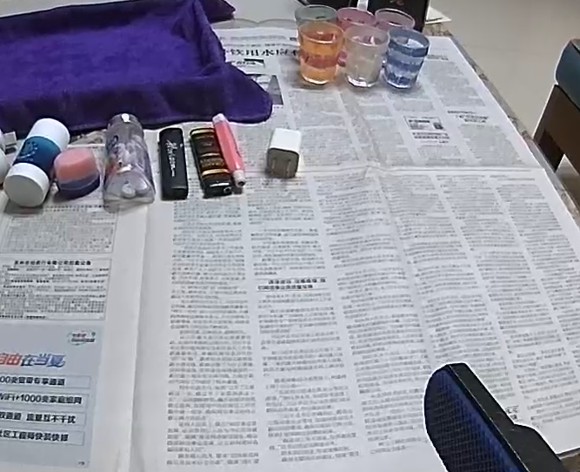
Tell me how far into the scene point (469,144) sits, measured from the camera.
Around 508 mm
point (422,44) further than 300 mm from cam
Yep
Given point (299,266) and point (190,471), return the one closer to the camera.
Point (190,471)
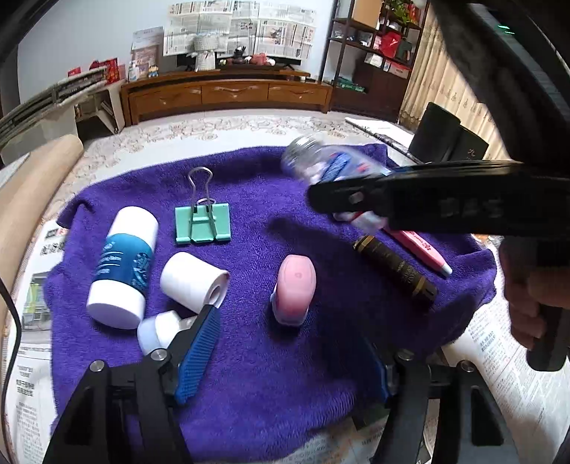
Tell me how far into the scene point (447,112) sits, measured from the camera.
Around 287 mm
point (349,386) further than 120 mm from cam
Nope
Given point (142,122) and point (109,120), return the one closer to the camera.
Point (109,120)
